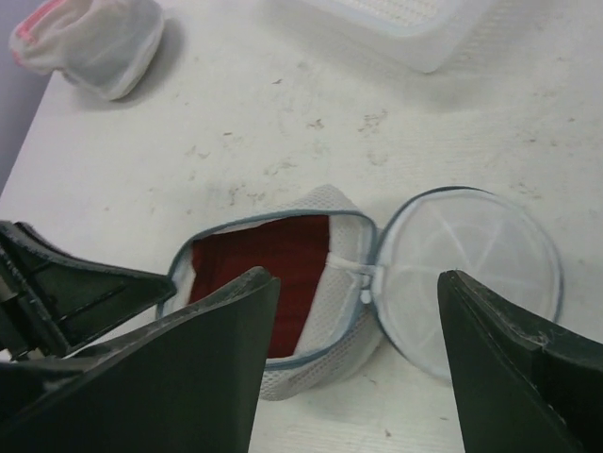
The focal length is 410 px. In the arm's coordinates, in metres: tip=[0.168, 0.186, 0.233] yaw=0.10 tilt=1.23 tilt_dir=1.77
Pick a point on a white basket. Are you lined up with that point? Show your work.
White basket: pixel (415, 30)
Spot straight below the gripper: (436, 332)
Error right in the image ≈ 0.010 m (measured parallel to the ground, though from here the point appears left of the landing spot)
Error up in the image ≈ 0.244 m
Image right, in the arm's axes = (cos(yaw), sin(yaw)) = (cos(0.10), sin(0.10)) = (0.995, 0.100)
Image up, in the arm's axes = (-sin(yaw), cos(yaw)) = (-0.100, 0.995)
Move = error right × image right + error up × image up = 0.010 × (0.995, 0.100) + 0.244 × (-0.100, 0.995) = (-0.014, 0.244) m
Target = tip + move = (0.168, 0.186) + (-0.014, 0.244) = (0.154, 0.430) m
Length of the move = √((-0.014)² + 0.244²) = 0.244 m
Lined up (within 0.02 m)? 0.244 ≥ 0.02, so no
